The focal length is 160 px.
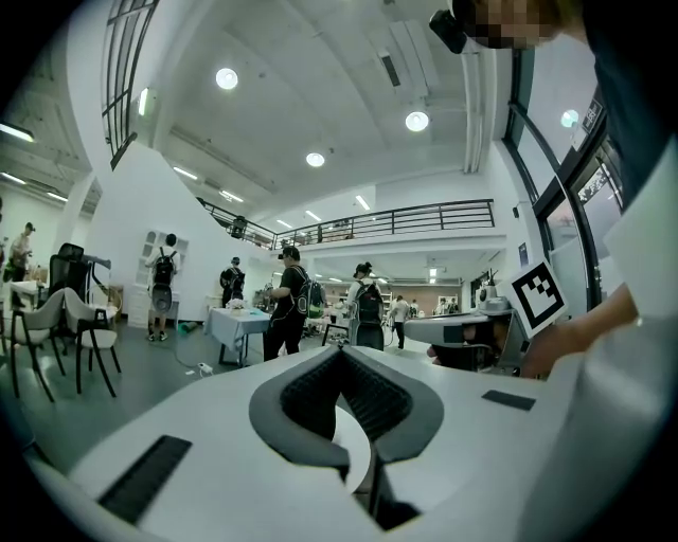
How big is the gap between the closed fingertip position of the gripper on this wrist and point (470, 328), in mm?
132

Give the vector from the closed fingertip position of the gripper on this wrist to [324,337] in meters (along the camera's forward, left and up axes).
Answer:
(2.312, 0.214, -1.058)

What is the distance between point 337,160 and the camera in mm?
5523

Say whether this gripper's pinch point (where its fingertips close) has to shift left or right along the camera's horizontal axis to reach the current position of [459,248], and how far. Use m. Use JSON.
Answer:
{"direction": "right", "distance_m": 3.105}

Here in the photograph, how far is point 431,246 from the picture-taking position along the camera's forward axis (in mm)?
3909

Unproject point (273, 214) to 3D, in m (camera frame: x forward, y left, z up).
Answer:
(8.354, 3.539, 2.937)

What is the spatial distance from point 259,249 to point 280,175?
3.43 m

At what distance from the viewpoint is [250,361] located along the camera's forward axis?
6.953 ft

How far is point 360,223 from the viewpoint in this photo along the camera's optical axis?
5.40m

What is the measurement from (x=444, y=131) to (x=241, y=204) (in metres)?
10.42

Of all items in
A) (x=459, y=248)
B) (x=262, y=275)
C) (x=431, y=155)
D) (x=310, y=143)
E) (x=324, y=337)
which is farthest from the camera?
(x=262, y=275)

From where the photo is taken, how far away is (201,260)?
3.32 metres

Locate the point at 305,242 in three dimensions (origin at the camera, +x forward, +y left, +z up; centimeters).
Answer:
(656.3, 133.2, 100.9)

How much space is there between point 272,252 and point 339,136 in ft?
17.46

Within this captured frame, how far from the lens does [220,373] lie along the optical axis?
1544 mm

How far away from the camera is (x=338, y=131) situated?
432.1cm

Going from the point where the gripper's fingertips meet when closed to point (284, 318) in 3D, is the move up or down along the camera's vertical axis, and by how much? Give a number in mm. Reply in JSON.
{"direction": "down", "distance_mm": 519}

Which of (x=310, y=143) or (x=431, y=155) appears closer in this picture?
(x=431, y=155)

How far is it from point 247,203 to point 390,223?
27.270ft

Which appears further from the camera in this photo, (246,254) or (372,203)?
(372,203)

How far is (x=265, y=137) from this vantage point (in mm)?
4479

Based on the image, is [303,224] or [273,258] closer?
[273,258]

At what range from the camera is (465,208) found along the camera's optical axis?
12.001ft

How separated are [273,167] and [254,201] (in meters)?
3.19

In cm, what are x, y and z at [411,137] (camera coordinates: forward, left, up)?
(405.2, -236.3, 417.6)

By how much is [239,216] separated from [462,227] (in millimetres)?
7807

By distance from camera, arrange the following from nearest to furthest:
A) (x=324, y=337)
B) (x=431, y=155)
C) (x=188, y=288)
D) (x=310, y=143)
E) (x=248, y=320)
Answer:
(x=248, y=320), (x=324, y=337), (x=188, y=288), (x=431, y=155), (x=310, y=143)
